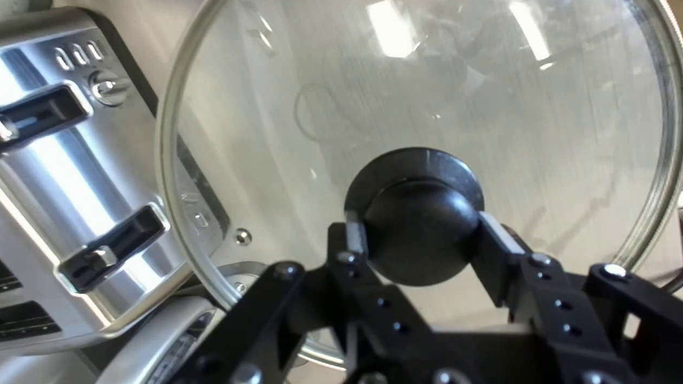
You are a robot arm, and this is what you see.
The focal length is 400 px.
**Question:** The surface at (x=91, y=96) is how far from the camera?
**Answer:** 336 millimetres

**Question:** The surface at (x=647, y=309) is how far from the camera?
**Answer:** 103 millimetres

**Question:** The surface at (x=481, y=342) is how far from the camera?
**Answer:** 93 millimetres

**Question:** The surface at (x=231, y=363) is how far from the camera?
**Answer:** 84 millimetres

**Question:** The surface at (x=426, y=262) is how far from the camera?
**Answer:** 155 millimetres

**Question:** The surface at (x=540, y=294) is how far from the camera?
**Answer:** 102 millimetres

